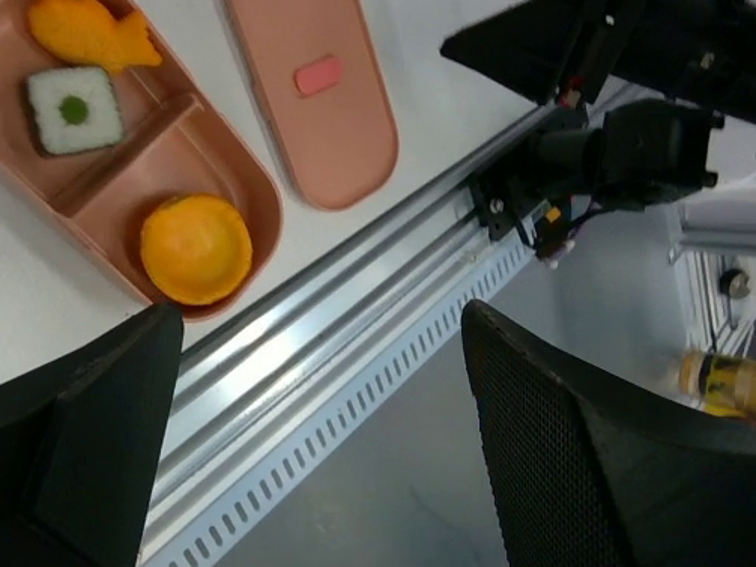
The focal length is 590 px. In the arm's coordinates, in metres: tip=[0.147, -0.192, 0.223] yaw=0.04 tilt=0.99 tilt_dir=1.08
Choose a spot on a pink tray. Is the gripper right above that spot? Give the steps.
Pink tray: at (179, 148)
Spot straight below the gripper: (97, 259)
Gap right in the picture ≈ 0.056 m
Gap up in the picture ≈ 0.060 m
Picture right, in the arm's axes = (cos(yaw), sin(yaw)) = (cos(0.04), sin(0.04)) = (0.999, 0.040)
Picture up, in the arm's axes = (-sin(yaw), cos(yaw)) = (-0.040, 0.999)
Move = gap right × picture right + gap up × picture up = 0.056 × (0.999, 0.040) + 0.060 × (-0.040, 0.999) = (0.054, 0.062) m
New position = tip + move = (0.147, -0.192) + (0.054, 0.062) = (0.201, -0.130) m
Distance to move = √(0.054² + 0.062²) = 0.082 m
Lined up (within 0.02 m)? 0.082 ≥ 0.02, so no
